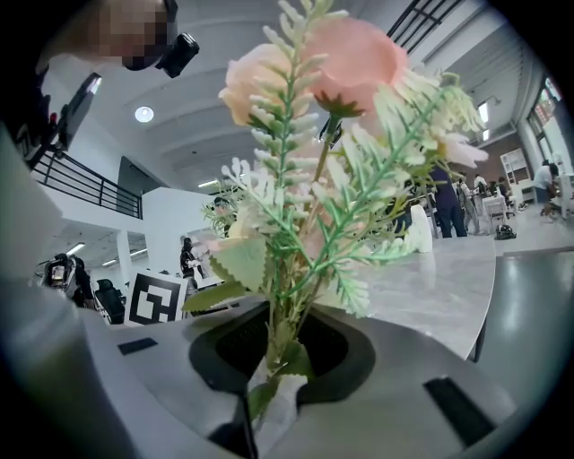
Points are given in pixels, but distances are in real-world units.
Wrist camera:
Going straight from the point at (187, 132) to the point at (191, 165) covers 1.800 meters.
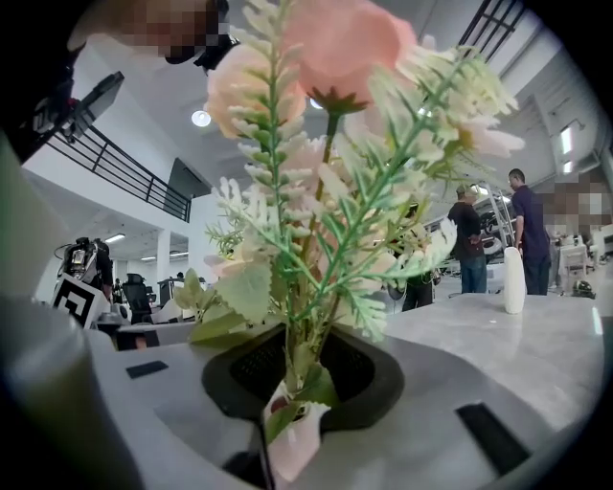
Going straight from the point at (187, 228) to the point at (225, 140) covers 3.553 meters.
